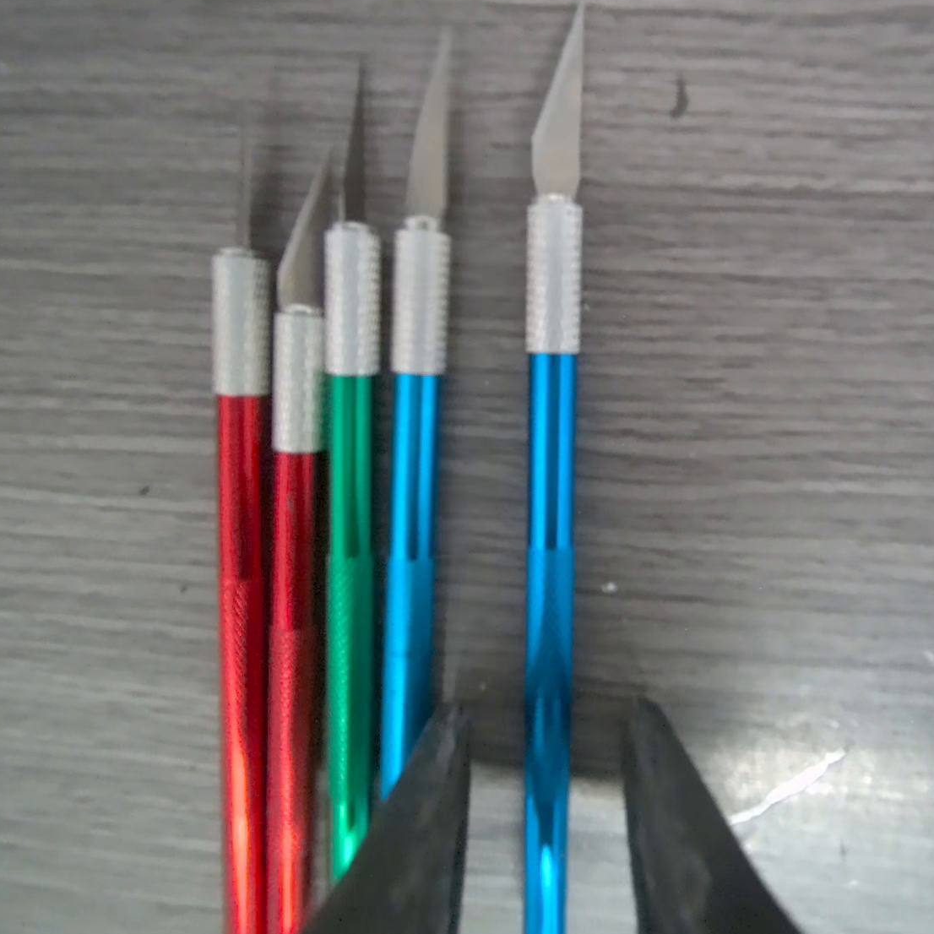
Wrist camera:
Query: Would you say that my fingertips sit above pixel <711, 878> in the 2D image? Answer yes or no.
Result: Yes
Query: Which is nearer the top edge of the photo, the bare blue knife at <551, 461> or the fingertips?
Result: The bare blue knife at <551, 461>
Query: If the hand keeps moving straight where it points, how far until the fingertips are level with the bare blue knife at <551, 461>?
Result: Approximately 0.3 inches
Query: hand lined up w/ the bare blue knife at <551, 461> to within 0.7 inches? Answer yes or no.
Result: No
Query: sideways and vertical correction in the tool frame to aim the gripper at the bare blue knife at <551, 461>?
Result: 0.1 inches to the right, 1.8 inches up
